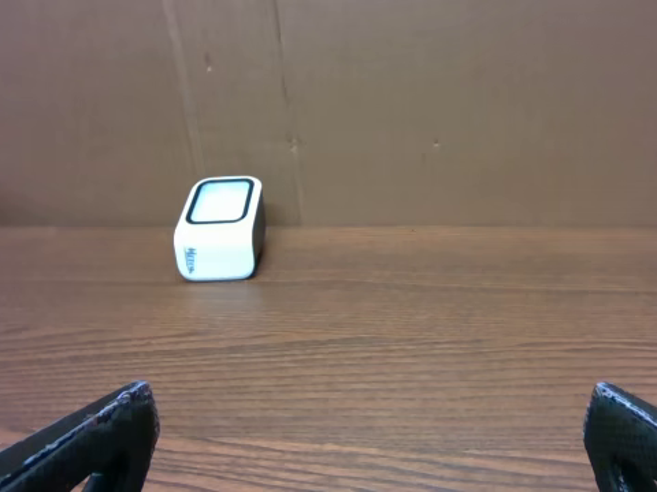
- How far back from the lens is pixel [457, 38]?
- Depth: 20.1 in.
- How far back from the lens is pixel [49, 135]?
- Depth: 26.8 in.
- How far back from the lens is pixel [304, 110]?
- Depth: 23.0 in.
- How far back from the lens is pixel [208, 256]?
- Depth: 20.1 in.
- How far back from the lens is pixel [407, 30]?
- Depth: 20.4 in.
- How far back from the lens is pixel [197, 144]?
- Depth: 25.1 in.
